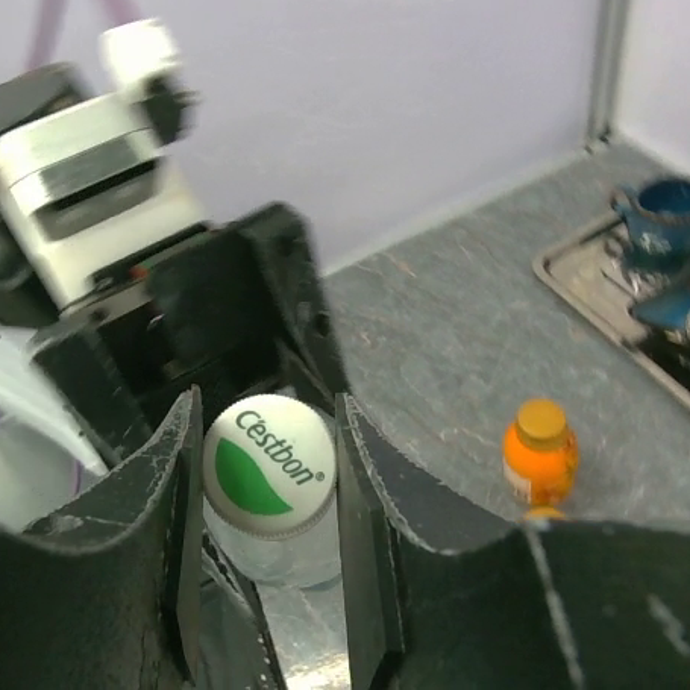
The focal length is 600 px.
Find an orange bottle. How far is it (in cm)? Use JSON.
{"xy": [540, 454], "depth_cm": 50.5}
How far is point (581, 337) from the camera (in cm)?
67.1
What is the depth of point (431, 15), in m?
0.722
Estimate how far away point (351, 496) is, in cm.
8.6
